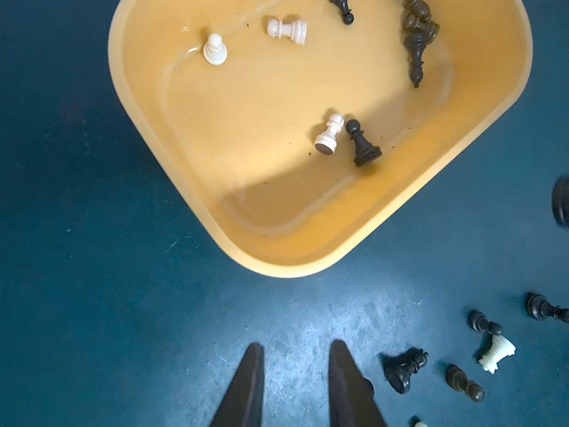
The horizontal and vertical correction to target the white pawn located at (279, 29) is 1.1 cm left and 8.1 cm up.
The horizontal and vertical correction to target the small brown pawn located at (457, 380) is 12.8 cm right and 15.0 cm down.
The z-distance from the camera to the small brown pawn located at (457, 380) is 24.8 cm.
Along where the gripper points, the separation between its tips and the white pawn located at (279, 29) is 18.3 cm.
